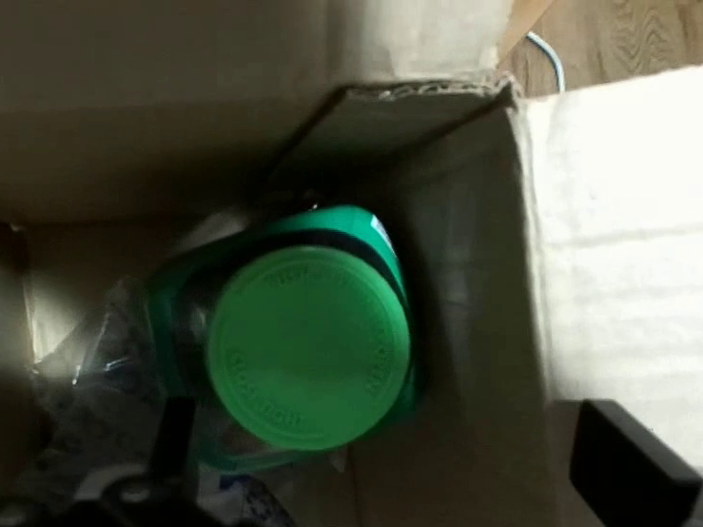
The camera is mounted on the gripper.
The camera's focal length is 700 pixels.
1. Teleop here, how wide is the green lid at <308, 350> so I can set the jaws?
5.7 cm
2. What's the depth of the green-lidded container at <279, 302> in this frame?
19.3 cm
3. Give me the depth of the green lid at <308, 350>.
19.5 cm
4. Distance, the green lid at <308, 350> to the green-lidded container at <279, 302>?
1.6 cm
